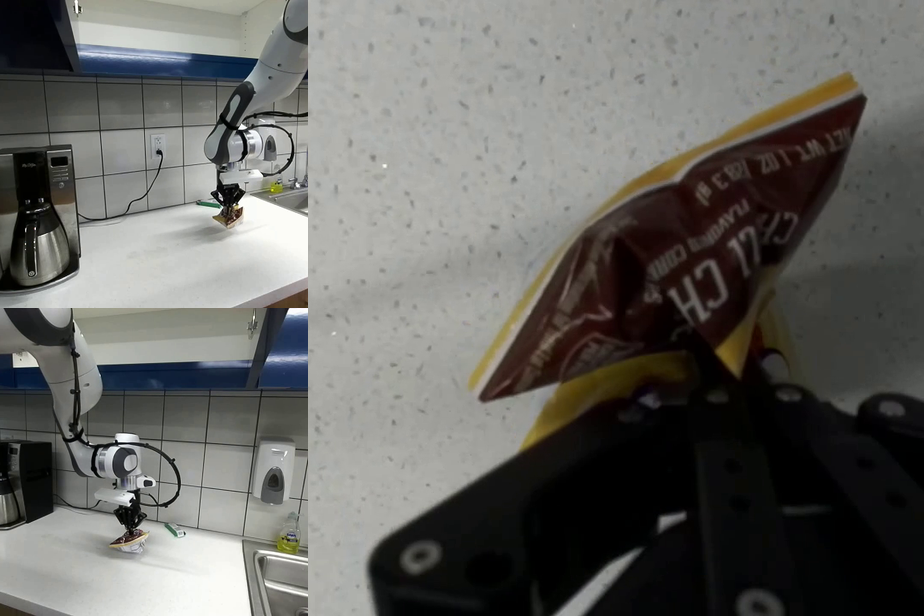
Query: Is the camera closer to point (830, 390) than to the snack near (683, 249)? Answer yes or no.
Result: No.
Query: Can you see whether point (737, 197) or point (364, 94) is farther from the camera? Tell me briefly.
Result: Point (364, 94) is deeper.
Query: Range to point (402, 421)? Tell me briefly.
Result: The camera is 10.8 in from point (402, 421).
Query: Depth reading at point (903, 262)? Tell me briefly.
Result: Close to 9.5 in.
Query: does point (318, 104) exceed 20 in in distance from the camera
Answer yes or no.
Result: No.
